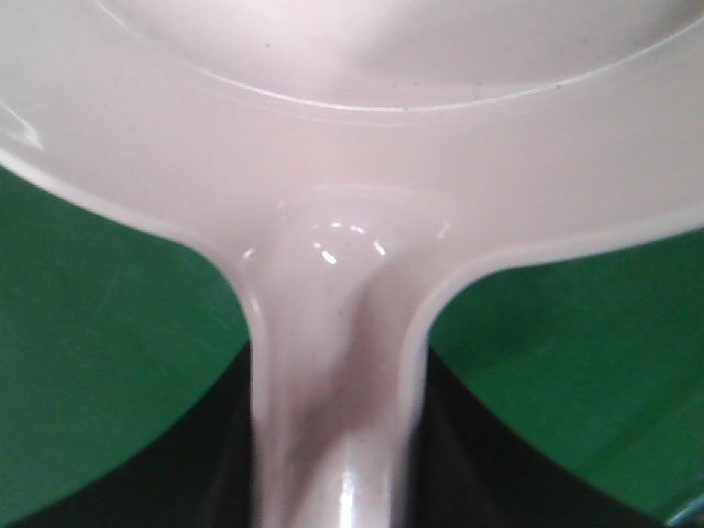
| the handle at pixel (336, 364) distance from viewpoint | 0.101 m |
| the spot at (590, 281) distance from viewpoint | 0.167 m |
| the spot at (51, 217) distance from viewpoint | 0.200 m |
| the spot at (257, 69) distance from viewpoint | 0.121 m |
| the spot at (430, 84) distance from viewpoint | 0.118 m |
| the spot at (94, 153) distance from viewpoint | 0.115 m |
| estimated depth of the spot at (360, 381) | 0.101 m |
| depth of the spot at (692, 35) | 0.106 m |
